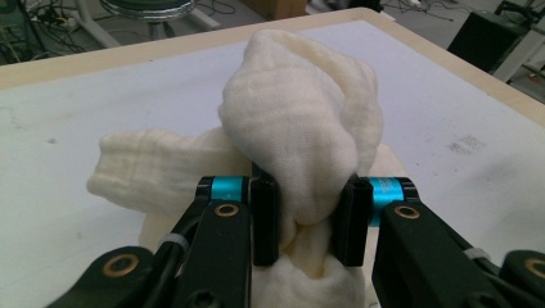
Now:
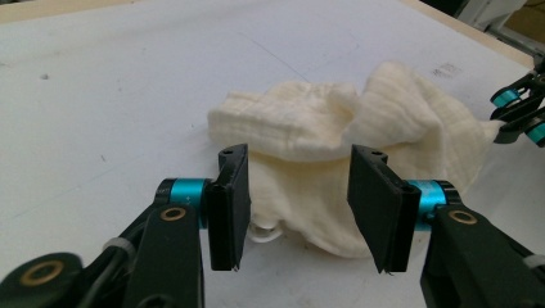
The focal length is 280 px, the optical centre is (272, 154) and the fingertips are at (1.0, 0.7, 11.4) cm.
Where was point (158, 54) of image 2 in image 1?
[161, 118]
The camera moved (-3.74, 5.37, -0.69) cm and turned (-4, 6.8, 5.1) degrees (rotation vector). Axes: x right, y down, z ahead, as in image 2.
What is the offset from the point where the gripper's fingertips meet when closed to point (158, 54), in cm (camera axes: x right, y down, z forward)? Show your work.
Same point in image 1: (161, 118)
Lens distortion: small
Corrected for the turn = (161, 118) rotated by (4, -6.8, -5.1) degrees = (115, 108)
Parallax in y = 108 - 54 = 54 px
Pixels from centre = 108 - 154 = -46 px
Depth = (focal length · move down - pixels from centre · move ahead) / parallax = (280 · 5.37 - (-46) · (-0.69)) / 54 = (1503.6 - 31.74) / 54 = 1471.86 / 54 = 27.3 cm
Right of the camera ≈ -11.2 cm
Down from the camera ≈ -9.8 cm
From the fingertips = (right, down, depth) - fingertips = (-11.2, -9.8, 27.3) - (1.0, 0.7, 11.4) = (-12.2, -10.5, 15.9) cm
Between the fingers? no
